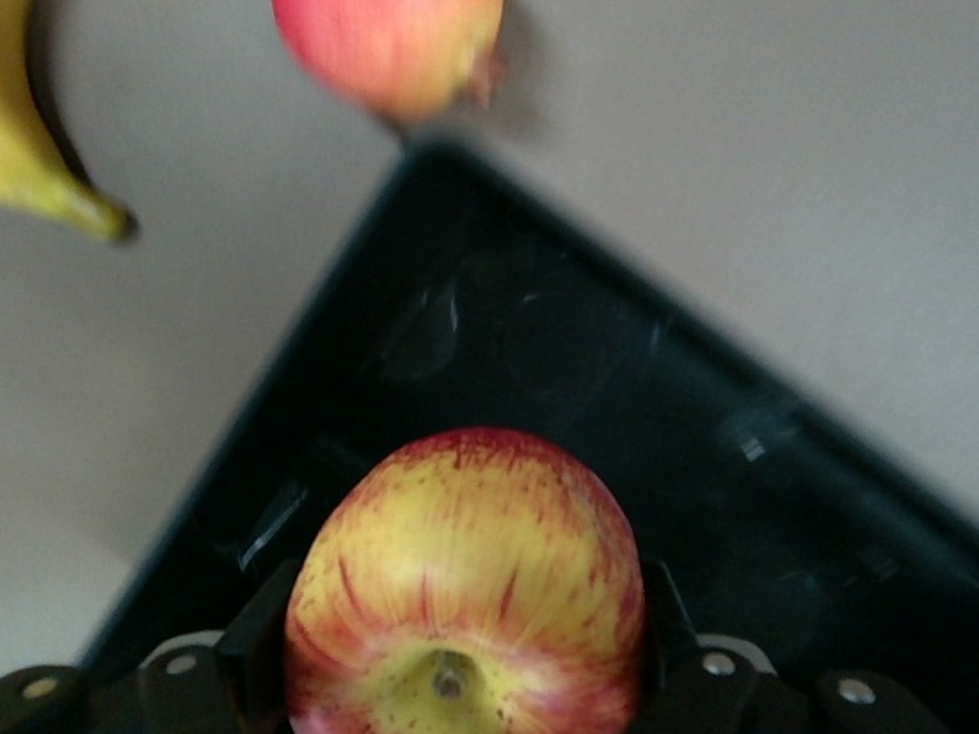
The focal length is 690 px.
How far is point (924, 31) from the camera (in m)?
0.26
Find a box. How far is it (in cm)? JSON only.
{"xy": [741, 450], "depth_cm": 29.3}
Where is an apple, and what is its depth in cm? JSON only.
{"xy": [462, 610], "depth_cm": 11.6}
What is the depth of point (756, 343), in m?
0.29
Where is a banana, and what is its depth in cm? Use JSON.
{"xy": [4, 96], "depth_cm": 28.1}
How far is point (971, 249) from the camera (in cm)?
26.8
